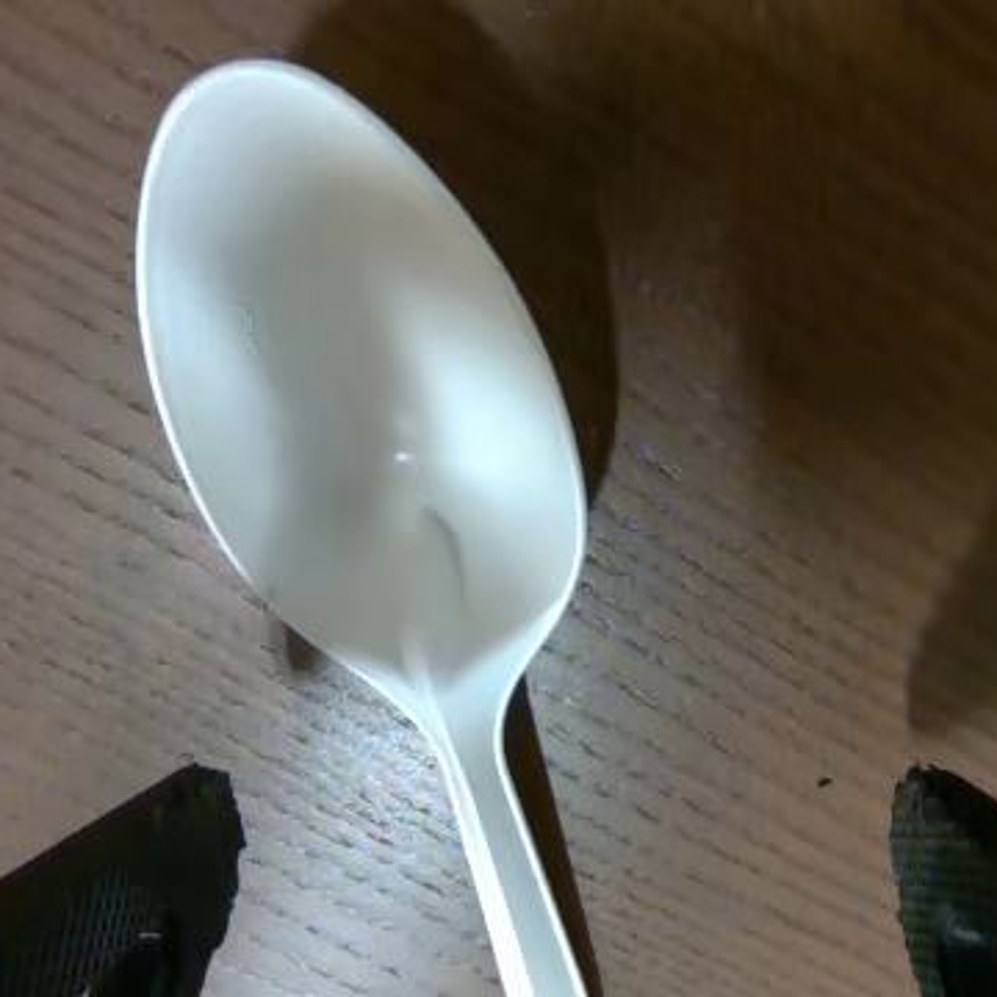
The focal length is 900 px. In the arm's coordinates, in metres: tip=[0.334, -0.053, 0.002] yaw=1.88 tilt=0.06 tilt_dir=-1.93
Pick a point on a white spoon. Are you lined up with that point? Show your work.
White spoon: pixel (347, 361)
Going straight down, the gripper lands at: (553, 730)
Offset right in the image ≈ -0.020 m
Offset up in the image ≈ 0.047 m
Image right, in the arm's axes = (cos(yaw), sin(yaw)) = (cos(1.88), sin(1.88)) = (-0.304, 0.953)
Image up, in the arm's axes = (-sin(yaw), cos(yaw)) = (-0.953, -0.304)
Move = offset right * image right + offset up * image up = -0.020 * (-0.304, 0.953) + 0.047 * (-0.953, -0.304) = (-0.039, -0.033) m
Target = tip + move = (0.334, -0.053) + (-0.039, -0.033) = (0.295, -0.086) m
Length of the move = sqrt((-0.039)^2 + (-0.033)^2) = 0.051 m
Lined up (within 0.02 m)? 0.051 >= 0.02, so no
